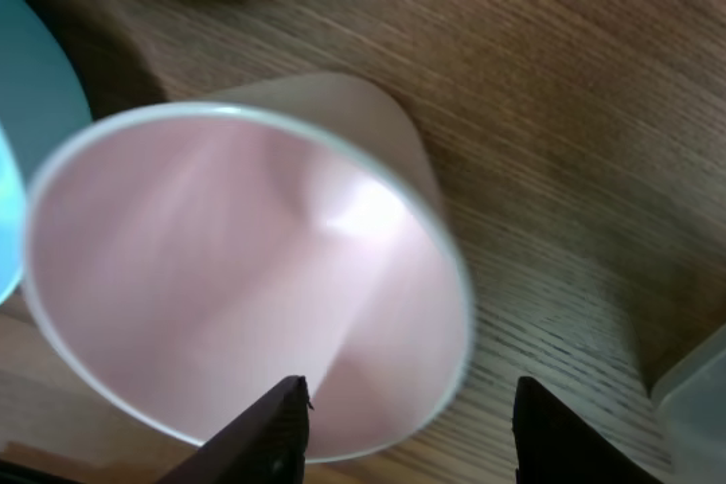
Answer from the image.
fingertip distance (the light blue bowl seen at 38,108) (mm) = 120
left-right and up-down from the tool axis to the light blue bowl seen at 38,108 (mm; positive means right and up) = -97, 54
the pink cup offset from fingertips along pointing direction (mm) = 46
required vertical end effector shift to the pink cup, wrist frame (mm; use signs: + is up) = 8
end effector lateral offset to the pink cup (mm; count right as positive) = -51
